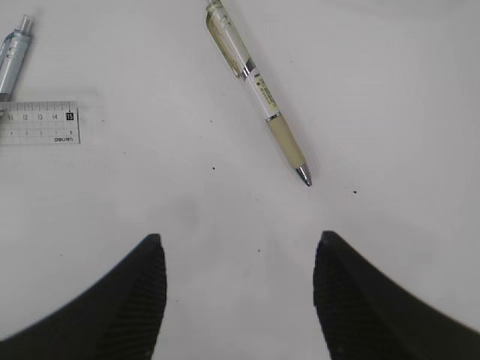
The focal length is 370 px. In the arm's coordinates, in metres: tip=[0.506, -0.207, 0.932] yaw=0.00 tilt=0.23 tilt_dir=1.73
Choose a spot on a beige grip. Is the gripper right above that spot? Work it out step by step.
Beige grip: at (279, 127)
Where the gripper would land: (241, 162)
Error right in the picture: about 0.025 m
Error up in the picture: about 0.026 m
Picture right, in the arm's axes = (cos(yaw), sin(yaw)) = (cos(0.00), sin(0.00)) = (1.000, 0.000)
Picture up, in the arm's axes = (-sin(yaw), cos(yaw)) = (0.000, 1.000)
Move = error right * picture right + error up * picture up = 0.025 * (1.000, 0.000) + 0.026 * (0.000, 1.000) = (0.025, 0.026) m
New position = tip + move = (0.506, -0.207) + (0.025, 0.026) = (0.531, -0.181) m
Length of the move = sqrt(0.025^2 + 0.026^2) = 0.036 m
Lined up (within 0.02 m)? 0.036 >= 0.02, so no
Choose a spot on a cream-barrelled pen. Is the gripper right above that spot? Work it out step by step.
Cream-barrelled pen: at (220, 26)
Where the gripper would land: (241, 162)
Error right in the picture: about -0.013 m
Error up in the picture: about 0.090 m
Picture right, in the arm's axes = (cos(yaw), sin(yaw)) = (cos(0.00), sin(0.00)) = (1.000, 0.000)
Picture up, in the arm's axes = (-sin(yaw), cos(yaw)) = (0.000, 1.000)
Move = error right * picture right + error up * picture up = -0.013 * (1.000, 0.000) + 0.090 * (0.000, 1.000) = (-0.013, 0.090) m
New position = tip + move = (0.506, -0.207) + (-0.013, 0.090) = (0.493, -0.117) m
Length of the move = sqrt((-0.013)^2 + 0.090^2) = 0.091 m
Lined up (within 0.02 m)? 0.091 >= 0.02, so no
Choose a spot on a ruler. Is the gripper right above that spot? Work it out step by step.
Ruler: at (42, 121)
Where the gripper would land: (241, 162)
Error right in the picture: about -0.133 m
Error up in the picture: about 0.030 m
Picture right, in the arm's axes = (cos(yaw), sin(yaw)) = (cos(0.00), sin(0.00)) = (1.000, 0.000)
Picture up, in the arm's axes = (-sin(yaw), cos(yaw)) = (0.000, 1.000)
Move = error right * picture right + error up * picture up = -0.133 * (1.000, 0.000) + 0.030 * (0.000, 1.000) = (-0.133, 0.030) m
New position = tip + move = (0.506, -0.207) + (-0.133, 0.030) = (0.373, -0.177) m
Length of the move = sqrt((-0.133)^2 + 0.030^2) = 0.136 m
Lined up (within 0.02 m)? 0.136 >= 0.02, so no
